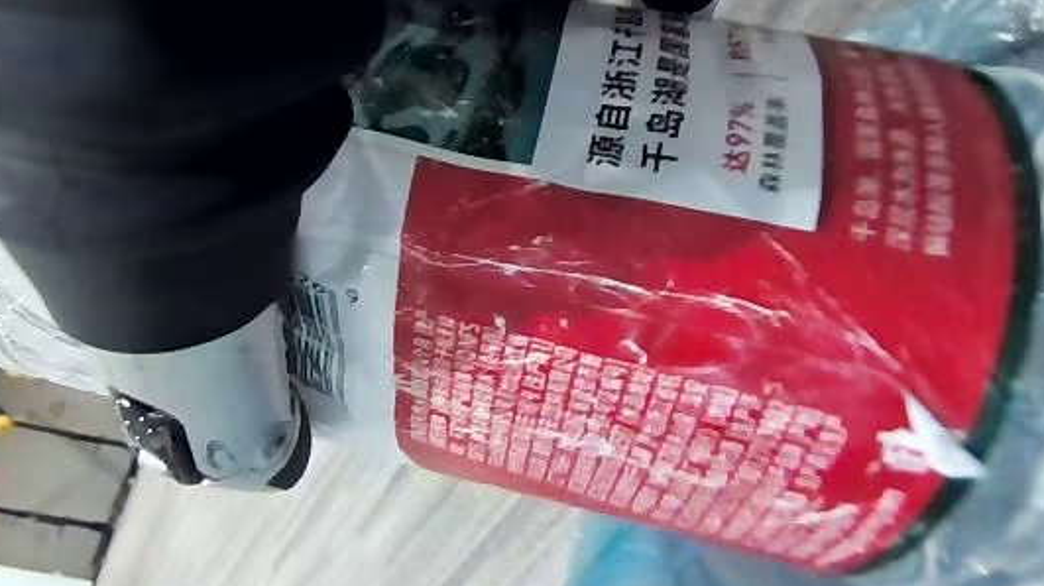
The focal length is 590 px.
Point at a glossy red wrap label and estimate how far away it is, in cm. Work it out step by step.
Position in the image: (765, 388)
Opposite edges: (404, 231), (1005, 337)
Size in pixels = √((1005 − 404)² + (337 − 231)²) = 610 px
Actual size ≈ 7.5 cm
Distance = focal length × actual size ÷ size in pixels = 590 × 7.5 ÷ 610 = 7.3 cm
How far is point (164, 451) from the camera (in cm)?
8.0
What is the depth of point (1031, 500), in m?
0.074
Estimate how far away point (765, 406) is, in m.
0.078
